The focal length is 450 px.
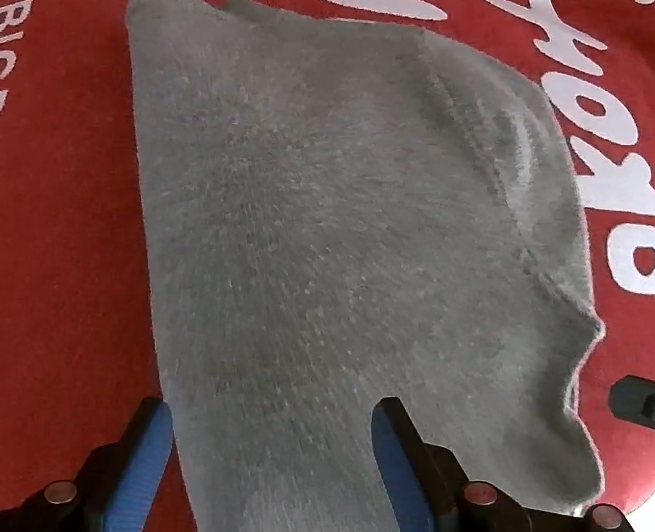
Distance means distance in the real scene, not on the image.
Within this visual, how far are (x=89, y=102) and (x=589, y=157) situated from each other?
1.195 feet

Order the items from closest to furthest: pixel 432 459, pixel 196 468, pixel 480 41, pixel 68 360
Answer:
pixel 432 459 < pixel 196 468 < pixel 68 360 < pixel 480 41

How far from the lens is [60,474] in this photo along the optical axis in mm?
169

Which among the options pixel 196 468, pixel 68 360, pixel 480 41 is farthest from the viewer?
pixel 480 41

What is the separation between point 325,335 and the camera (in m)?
0.165

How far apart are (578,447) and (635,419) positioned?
4.3cm

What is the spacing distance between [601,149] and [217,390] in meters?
0.361

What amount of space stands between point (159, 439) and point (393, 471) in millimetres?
55

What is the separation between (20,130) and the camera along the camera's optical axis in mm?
201

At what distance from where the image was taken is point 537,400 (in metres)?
0.201

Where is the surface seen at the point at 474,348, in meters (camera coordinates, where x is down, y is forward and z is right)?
(0.035, 0.188, 0.066)

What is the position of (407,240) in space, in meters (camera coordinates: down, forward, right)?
(-0.011, 0.183, 0.033)

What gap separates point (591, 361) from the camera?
26.8cm

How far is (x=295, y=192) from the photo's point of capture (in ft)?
0.565

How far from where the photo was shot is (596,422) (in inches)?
10.39

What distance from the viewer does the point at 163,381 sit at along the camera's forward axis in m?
0.158

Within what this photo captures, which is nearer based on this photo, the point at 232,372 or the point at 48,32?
the point at 232,372

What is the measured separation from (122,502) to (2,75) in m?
0.273

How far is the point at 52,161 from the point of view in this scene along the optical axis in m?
0.201

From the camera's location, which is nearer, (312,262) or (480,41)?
(312,262)

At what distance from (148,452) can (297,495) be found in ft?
0.294

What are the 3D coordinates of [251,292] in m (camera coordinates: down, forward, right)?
(0.010, 0.161, -0.028)

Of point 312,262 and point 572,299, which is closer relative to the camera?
point 312,262
